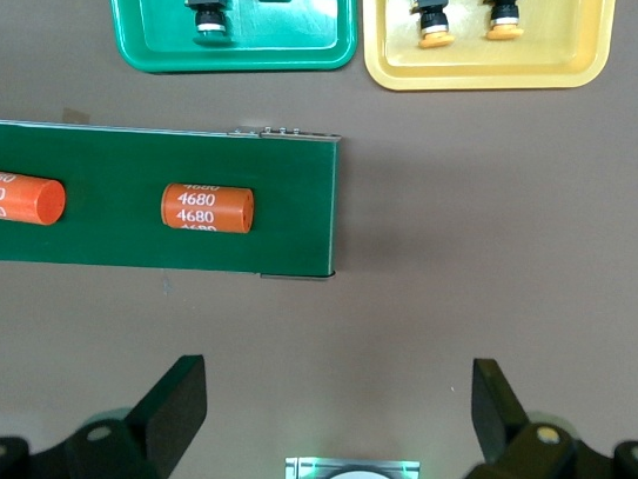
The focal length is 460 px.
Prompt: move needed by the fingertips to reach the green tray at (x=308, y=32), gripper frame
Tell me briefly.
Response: You'd move 57 mm left, 208 mm up and 362 mm forward.

